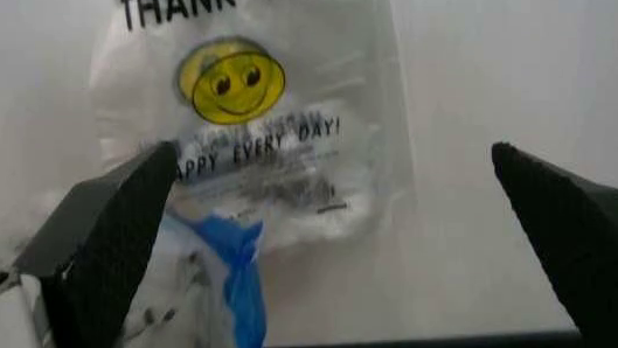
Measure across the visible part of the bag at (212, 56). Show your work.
True size ≈ 33.8 cm
Edges: (94, 56), (395, 56)
Apparent size = 395 - 94 = 301 px
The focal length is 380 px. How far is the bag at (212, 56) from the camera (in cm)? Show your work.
Distance from the camera = focal length × true size / apparent size = 380 × 33.8 / 301 = 42.7 cm
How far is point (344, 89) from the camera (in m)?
0.43
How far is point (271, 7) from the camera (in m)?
0.42
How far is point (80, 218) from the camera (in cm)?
8.0
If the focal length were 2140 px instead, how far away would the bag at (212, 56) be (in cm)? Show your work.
Distance from the camera = focal length × true size / apparent size = 2140 × 33.8 / 301 = 240.3 cm
